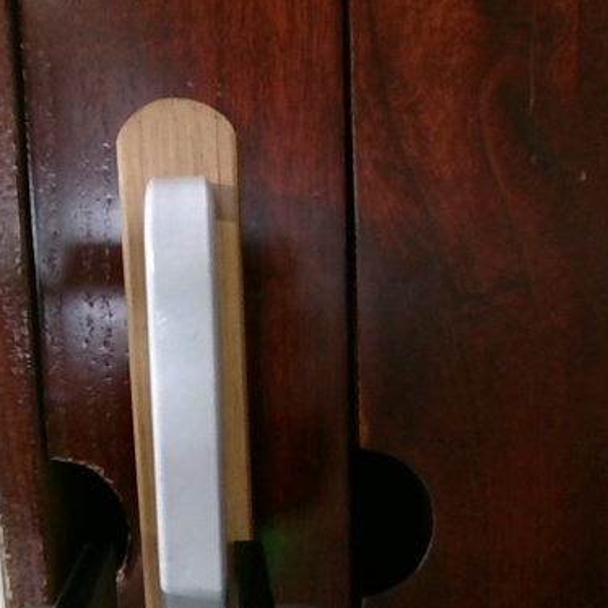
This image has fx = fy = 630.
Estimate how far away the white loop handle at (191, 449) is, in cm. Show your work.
True size ≈ 1.4 cm
Edge pixels: (153, 451), (221, 449)
Size in the image = √((221 - 153)² + (451 - 449)²) = 68 px
Distance from the camera = focal length · true size / size in the image = 630 · 1.4 / 68 = 13.0 cm
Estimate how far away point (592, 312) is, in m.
0.162
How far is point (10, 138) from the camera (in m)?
0.157
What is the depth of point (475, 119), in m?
0.156
